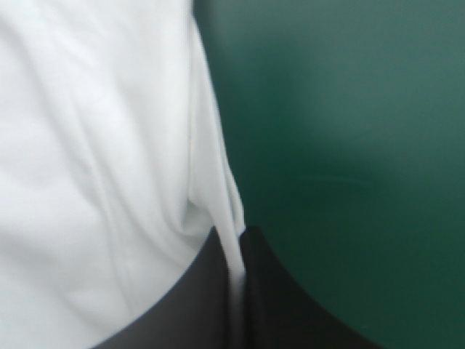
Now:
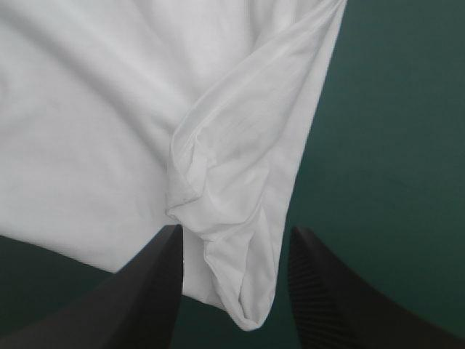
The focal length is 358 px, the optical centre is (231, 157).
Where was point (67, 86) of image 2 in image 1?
out of view
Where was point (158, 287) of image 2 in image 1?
on the gripper
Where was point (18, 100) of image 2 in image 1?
out of view
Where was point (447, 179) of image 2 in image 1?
[403, 148]
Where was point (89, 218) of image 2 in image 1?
out of view
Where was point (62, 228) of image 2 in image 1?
out of view
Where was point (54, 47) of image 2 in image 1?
out of view
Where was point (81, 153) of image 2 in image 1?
out of view
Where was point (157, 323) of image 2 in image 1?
on the gripper
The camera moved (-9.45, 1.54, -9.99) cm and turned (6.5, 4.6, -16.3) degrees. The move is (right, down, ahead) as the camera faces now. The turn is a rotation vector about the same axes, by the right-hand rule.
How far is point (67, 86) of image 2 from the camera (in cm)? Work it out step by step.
In image 1: out of view, so can't triangulate
Depth: about 25.4 cm
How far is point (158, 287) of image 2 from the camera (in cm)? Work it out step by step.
In image 1: it moves with the camera, so can't triangulate
Depth: about 9.0 cm
